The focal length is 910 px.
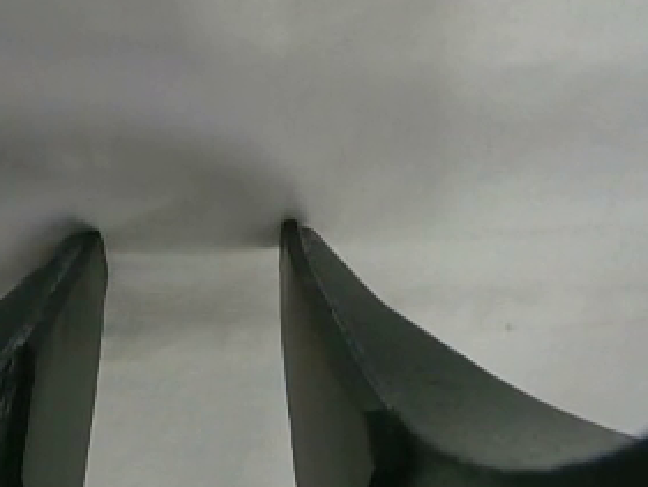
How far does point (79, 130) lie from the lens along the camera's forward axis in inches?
5.33

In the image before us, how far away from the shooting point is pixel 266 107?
145mm

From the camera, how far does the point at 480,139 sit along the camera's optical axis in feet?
0.546

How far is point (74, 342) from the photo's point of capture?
11.5cm

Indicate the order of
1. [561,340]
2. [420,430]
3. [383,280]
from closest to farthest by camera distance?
[420,430], [383,280], [561,340]

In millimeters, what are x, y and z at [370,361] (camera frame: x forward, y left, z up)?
(94, -4, -12)

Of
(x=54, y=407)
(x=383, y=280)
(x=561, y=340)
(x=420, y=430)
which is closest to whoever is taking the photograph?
(x=420, y=430)

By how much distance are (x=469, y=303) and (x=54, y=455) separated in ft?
0.367

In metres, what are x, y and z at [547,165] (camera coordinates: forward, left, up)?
(0.177, -0.041, 0.015)

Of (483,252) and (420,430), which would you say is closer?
(420,430)

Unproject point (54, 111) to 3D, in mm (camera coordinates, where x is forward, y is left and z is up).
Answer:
(132, 41, 20)

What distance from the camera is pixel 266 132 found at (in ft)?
0.487

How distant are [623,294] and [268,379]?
81mm

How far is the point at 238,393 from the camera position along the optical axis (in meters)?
0.185

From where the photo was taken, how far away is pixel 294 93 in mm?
146

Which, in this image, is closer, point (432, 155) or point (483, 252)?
point (432, 155)

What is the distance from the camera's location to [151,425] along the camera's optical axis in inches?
7.17

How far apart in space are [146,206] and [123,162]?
0.010 m

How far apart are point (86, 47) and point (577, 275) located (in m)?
0.119

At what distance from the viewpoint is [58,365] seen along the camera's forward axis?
102mm

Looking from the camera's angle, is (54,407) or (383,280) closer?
(54,407)

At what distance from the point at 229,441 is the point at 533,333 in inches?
2.74

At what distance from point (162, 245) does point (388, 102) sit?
4.6 centimetres
